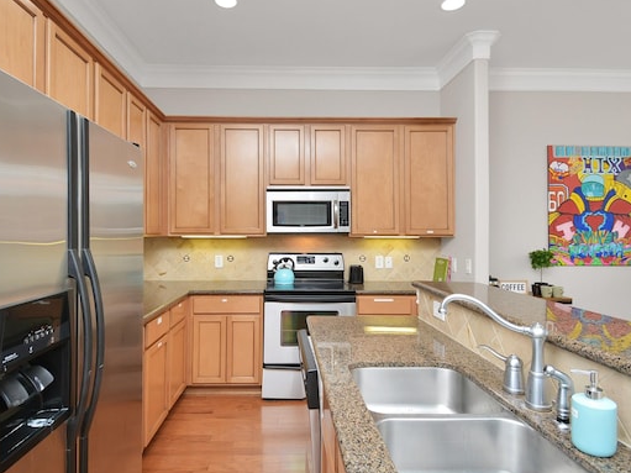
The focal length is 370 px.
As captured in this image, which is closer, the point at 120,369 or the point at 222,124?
the point at 120,369

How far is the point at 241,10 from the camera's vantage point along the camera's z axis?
2.54 metres

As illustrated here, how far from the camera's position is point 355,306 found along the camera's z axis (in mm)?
3166

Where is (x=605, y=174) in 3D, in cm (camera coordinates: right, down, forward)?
(275, -59, 379)

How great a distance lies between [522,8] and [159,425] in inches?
149

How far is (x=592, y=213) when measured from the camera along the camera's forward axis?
375 cm

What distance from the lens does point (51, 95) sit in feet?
5.14

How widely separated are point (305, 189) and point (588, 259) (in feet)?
9.06

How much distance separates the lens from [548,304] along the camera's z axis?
1.45 m

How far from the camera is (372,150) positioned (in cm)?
344

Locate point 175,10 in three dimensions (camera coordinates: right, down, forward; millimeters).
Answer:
(-977, -1577, 2504)

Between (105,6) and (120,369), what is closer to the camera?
(120,369)

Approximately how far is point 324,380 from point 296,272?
246 cm

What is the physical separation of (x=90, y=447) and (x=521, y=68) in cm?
427

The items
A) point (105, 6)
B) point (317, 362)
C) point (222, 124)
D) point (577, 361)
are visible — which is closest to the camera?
point (577, 361)

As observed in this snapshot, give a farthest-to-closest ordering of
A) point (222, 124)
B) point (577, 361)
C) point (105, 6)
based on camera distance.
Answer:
point (222, 124)
point (105, 6)
point (577, 361)

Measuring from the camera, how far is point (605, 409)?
769mm

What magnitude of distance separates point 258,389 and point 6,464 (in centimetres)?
251

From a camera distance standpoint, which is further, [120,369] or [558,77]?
[558,77]

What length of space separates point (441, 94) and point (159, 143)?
2681mm

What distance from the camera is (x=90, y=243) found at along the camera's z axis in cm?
115

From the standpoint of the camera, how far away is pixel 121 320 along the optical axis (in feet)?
4.54

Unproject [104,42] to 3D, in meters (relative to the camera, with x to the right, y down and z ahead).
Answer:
(-1.57, -1.44, 2.63)
